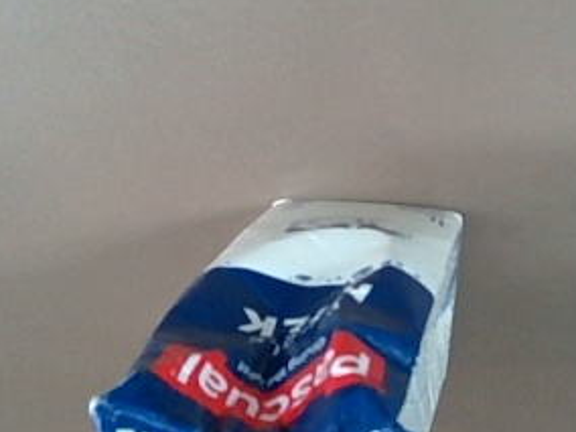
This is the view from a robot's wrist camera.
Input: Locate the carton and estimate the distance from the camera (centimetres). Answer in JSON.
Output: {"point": [291, 388], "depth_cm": 14.9}
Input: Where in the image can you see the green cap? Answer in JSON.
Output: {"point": null}
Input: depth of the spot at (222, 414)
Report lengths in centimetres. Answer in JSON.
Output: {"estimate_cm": 14.5}
